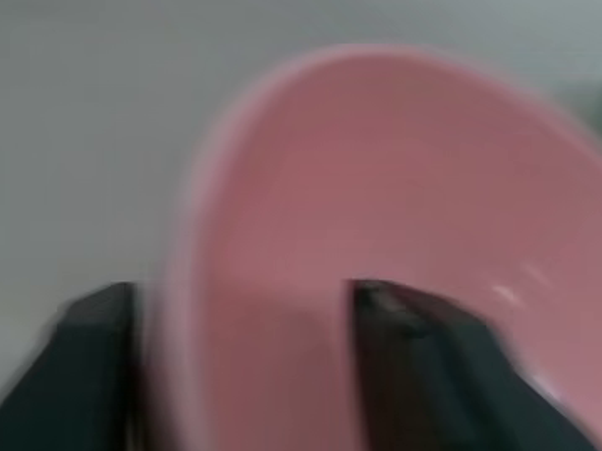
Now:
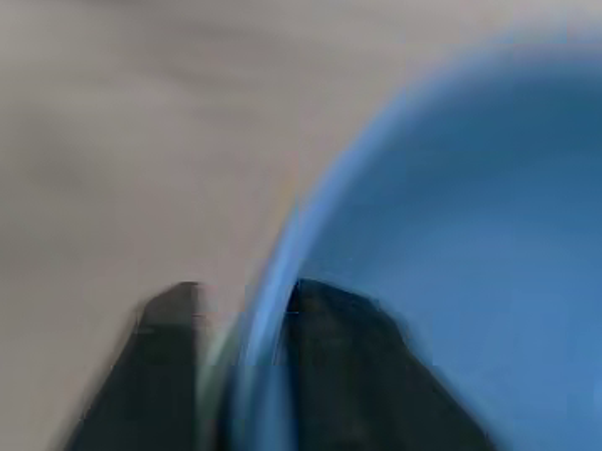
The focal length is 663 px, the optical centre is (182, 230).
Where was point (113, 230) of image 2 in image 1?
out of view
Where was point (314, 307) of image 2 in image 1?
on the gripper
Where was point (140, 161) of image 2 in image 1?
out of view
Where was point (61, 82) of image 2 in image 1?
out of view
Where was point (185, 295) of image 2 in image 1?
on the gripper
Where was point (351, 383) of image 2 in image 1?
on the gripper
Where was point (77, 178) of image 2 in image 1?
out of view
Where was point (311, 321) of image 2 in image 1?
on the gripper
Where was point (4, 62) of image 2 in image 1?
out of view
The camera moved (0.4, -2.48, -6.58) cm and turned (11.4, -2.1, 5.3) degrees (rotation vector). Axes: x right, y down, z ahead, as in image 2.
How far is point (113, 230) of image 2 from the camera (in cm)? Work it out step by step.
In image 1: out of view, so can't triangulate
Depth ≈ 25.9 cm
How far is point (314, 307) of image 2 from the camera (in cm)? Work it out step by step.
In image 1: it moves with the camera, so can't triangulate
Depth ≈ 7.6 cm
